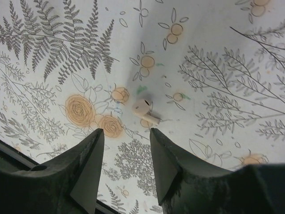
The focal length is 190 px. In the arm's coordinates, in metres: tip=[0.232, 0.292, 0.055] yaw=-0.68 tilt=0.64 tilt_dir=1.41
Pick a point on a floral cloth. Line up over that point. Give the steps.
Floral cloth: at (227, 53)
Going straight down, the gripper lands at: (141, 115)
Error right in the picture ~ 0.067 m
Error up in the picture ~ 0.058 m
Picture right, in the arm's axes = (cos(yaw), sin(yaw)) = (cos(-0.68), sin(-0.68)) = (0.778, -0.629)
Picture up, in the arm's axes = (-sin(yaw), cos(yaw)) = (0.629, 0.778)
Move = error right * picture right + error up * picture up = 0.067 * (0.778, -0.629) + 0.058 * (0.629, 0.778) = (0.089, 0.003) m
Goal = tip + move = (0.232, 0.292) + (0.089, 0.003) = (0.321, 0.295) m
Length of the move = sqrt(0.089**2 + 0.003**2) = 0.089 m
Lined up before the move (within 0.02 m)? 0.089 >= 0.02, so no
